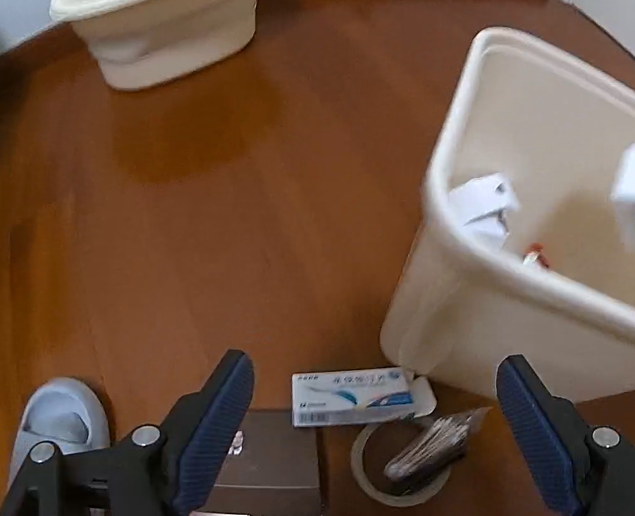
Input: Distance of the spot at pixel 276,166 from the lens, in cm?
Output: It's 47.9 cm away.
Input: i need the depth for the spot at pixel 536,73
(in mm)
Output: About 252 mm from the camera.
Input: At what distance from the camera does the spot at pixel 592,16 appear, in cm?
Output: Maybe 80.9 cm.
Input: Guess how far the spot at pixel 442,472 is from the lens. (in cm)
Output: About 30.5 cm from the camera.
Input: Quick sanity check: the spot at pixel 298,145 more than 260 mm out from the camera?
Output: Yes.
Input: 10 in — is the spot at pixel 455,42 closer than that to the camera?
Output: No.
